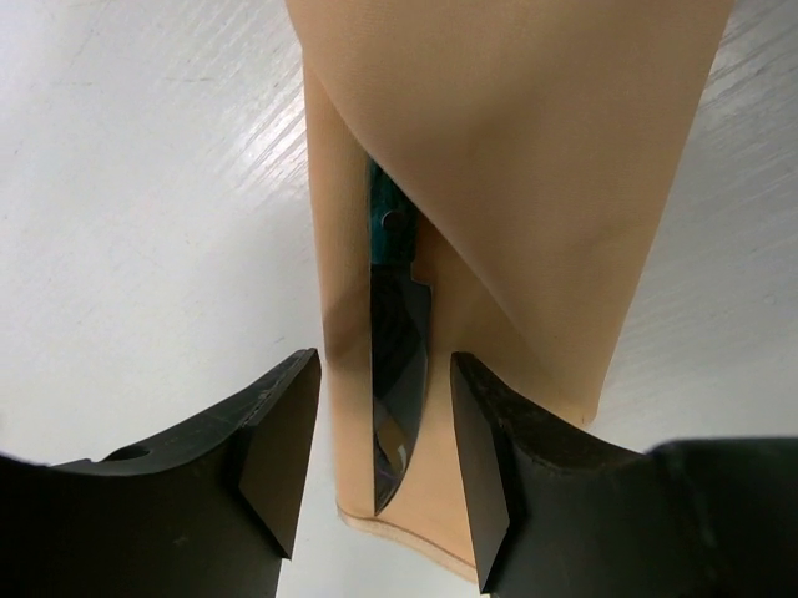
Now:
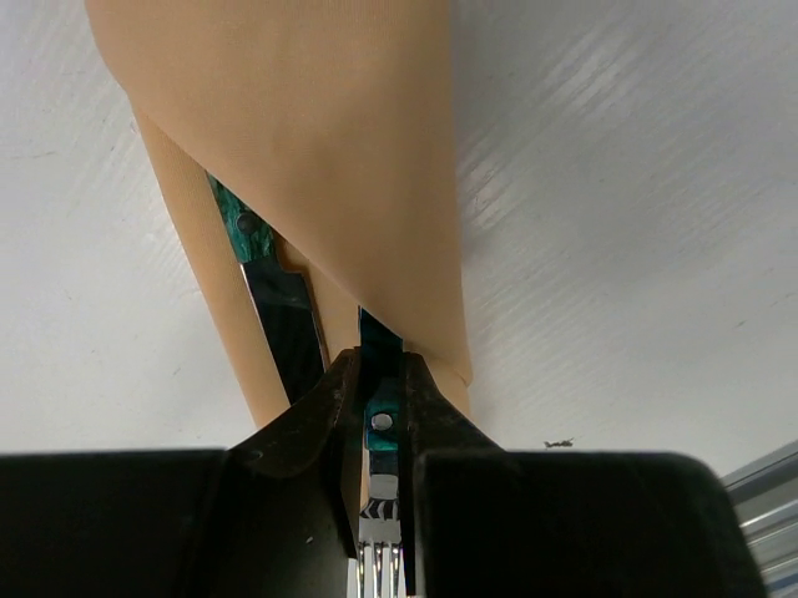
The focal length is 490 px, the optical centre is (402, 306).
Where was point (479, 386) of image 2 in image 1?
[610, 422]
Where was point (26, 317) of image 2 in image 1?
[140, 252]
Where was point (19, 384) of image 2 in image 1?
[117, 318]
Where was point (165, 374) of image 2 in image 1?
[267, 339]
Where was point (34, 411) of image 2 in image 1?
[125, 348]
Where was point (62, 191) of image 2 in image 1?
[210, 123]
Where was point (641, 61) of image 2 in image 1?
out of view
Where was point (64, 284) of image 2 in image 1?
[186, 225]
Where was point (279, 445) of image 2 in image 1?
on the gripper
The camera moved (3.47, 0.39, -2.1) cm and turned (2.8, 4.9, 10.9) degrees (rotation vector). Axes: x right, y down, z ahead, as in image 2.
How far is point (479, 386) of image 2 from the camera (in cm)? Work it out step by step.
Same point in image 1: (610, 422)
Lens distortion: small
With the camera's turn undone = (610, 422) rotated by (-2.8, -4.9, -10.9) degrees = (584, 406)
Shift in x = 584 - 479 = 105 px
Pixels from centre = 584 - 402 = 182 px
Depth = (focal length × move right - pixels from centre × move ahead) / shift = (490 × 3.47 - 182 × (-2.1)) / 105 = (1700.3 - (-382.2)) / 105 = 2082.5 / 105 = 19.8 cm
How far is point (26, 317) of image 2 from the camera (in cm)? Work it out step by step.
Same point in image 1: (140, 252)
Lens distortion: small
With the camera's turn undone = (140, 252) rotated by (-2.8, -4.9, -10.9) degrees = (81, 331)
Shift in x = 81 - 26 = 55 px
Pixels from centre = 81 - 402 = -321 px
Depth = (focal length × move right - pixels from centre × move ahead) / shift = (490 × 3.47 - (-321) × (-2.1)) / 55 = (1700.3 - 674.1) / 55 = 1026.2 / 55 = 18.7 cm
